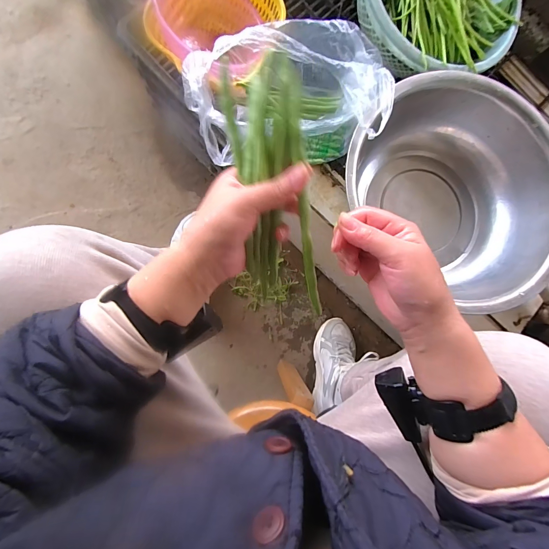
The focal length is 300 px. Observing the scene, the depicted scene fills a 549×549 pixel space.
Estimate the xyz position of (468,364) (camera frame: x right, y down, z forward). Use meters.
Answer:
(0.154, 0.072, 0.240)

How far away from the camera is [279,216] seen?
0.918 feet

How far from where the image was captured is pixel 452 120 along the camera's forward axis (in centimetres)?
54.4

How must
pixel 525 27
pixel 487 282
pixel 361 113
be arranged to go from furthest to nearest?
pixel 525 27
pixel 487 282
pixel 361 113

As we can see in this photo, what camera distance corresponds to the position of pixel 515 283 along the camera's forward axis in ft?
1.574

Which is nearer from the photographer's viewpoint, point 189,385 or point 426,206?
point 189,385

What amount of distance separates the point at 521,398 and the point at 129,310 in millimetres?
380

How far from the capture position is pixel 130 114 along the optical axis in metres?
0.794

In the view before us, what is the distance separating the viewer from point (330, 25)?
42.1 centimetres

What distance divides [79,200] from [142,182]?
0.522 feet

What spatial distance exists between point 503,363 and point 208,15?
2.309 feet

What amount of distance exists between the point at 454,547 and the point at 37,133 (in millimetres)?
1019

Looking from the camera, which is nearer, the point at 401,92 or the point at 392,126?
the point at 401,92

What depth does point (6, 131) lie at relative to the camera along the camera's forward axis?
2.387 ft

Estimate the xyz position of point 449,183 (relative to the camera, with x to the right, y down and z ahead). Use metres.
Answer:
(0.336, -0.175, 0.579)

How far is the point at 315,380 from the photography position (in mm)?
760

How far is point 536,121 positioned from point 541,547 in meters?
0.577

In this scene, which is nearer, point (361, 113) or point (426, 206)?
point (361, 113)

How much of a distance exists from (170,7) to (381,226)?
550 millimetres

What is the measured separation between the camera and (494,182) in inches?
21.84

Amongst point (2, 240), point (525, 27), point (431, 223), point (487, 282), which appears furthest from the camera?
point (525, 27)

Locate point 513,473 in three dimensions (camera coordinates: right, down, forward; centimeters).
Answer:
(18.5, 15.3, 23.3)

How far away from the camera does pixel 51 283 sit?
28.3 centimetres
